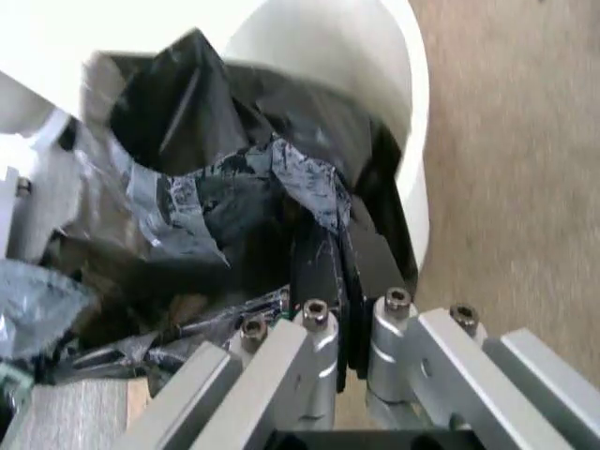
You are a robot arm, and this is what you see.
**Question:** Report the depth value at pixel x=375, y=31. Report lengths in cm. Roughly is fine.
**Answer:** 27 cm.

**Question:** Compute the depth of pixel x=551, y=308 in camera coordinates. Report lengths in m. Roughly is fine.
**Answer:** 0.34 m.

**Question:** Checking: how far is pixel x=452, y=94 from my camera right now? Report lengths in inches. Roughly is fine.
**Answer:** 18 in.

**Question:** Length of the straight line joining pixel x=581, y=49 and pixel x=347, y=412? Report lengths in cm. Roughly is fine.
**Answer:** 47 cm.

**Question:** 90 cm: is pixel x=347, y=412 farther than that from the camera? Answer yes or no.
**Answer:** No.

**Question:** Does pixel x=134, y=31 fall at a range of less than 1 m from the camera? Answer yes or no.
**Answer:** Yes.

